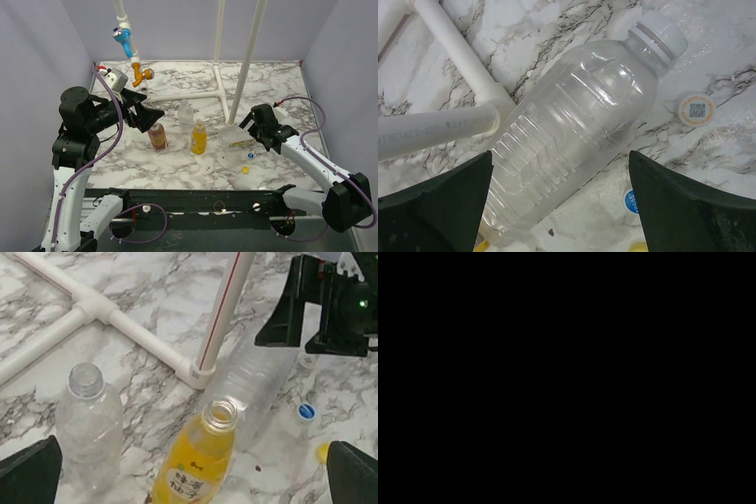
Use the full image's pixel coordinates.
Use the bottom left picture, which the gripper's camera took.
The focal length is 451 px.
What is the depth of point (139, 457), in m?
0.569
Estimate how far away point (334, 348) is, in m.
0.515
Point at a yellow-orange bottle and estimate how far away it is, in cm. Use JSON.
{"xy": [191, 467], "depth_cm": 42.0}
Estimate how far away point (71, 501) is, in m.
0.520
